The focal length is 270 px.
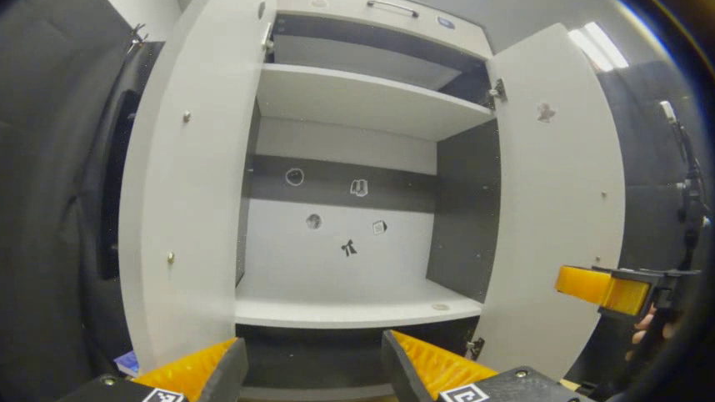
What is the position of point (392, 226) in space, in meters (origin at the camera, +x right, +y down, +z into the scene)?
(0.088, 0.072, 0.665)

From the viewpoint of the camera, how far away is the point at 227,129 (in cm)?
24.0

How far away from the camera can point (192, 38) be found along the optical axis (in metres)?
0.112

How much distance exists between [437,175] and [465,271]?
30.3 cm

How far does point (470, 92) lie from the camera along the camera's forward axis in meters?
0.594

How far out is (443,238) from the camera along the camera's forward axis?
2.124 ft

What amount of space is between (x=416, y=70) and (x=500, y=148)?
1.077 feet

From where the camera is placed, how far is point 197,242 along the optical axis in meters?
0.179

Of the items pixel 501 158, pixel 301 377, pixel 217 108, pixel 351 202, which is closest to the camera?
pixel 217 108

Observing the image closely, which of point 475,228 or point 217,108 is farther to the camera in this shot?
point 475,228

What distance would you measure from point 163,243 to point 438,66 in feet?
2.366

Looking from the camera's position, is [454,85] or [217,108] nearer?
[217,108]

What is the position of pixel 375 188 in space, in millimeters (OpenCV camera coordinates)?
(45, -36, 661)

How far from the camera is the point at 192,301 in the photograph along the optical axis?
16.4 centimetres

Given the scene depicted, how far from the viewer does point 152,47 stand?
0.758 metres

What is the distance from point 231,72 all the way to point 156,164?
6.52 inches

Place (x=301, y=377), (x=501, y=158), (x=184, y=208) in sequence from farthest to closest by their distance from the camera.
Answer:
(x=501, y=158) → (x=301, y=377) → (x=184, y=208)

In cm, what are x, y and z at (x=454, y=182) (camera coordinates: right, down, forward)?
(24.7, -5.3, 64.0)

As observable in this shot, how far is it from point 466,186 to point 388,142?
23.7cm

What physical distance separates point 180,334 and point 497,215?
54.5 cm

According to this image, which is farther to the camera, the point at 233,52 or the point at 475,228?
the point at 475,228

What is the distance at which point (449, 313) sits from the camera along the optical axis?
0.410 metres

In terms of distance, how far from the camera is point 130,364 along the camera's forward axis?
38.2cm
